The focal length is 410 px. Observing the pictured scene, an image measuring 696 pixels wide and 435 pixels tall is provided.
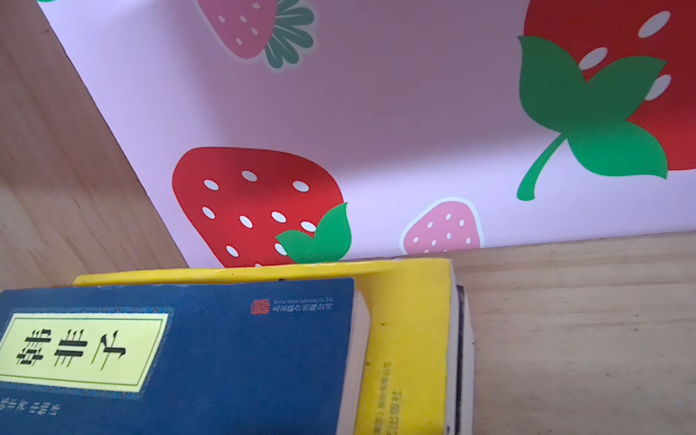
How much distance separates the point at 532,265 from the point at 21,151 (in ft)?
0.90

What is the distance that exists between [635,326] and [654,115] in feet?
0.60

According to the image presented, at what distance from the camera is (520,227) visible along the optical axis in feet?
1.19

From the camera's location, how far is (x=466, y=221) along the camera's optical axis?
0.37 metres

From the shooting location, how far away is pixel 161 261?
28.4cm

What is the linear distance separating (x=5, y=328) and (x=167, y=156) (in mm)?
255

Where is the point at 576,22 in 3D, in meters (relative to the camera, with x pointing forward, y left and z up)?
(0.288, -0.137, 0.110)

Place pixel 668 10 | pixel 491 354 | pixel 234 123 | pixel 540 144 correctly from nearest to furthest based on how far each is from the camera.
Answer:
pixel 491 354 < pixel 668 10 < pixel 540 144 < pixel 234 123

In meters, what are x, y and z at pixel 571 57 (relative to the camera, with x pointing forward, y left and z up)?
(0.298, -0.140, 0.094)

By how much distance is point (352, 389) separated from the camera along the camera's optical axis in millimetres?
116

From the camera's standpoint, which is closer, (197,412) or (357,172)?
(197,412)

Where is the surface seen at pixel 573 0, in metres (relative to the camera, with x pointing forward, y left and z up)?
(0.283, -0.132, 0.120)

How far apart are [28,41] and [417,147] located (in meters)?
0.27

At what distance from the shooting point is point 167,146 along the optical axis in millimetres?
384

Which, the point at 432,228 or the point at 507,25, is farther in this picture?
the point at 432,228

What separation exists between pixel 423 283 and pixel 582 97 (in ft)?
0.73

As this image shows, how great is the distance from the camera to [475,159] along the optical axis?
1.118 ft

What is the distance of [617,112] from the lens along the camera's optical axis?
1.013 ft

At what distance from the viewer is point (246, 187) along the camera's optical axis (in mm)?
392

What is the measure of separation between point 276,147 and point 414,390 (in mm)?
280

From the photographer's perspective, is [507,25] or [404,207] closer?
[507,25]

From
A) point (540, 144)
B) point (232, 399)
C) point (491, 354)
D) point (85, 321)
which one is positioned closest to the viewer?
point (232, 399)

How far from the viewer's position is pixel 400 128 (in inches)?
13.33
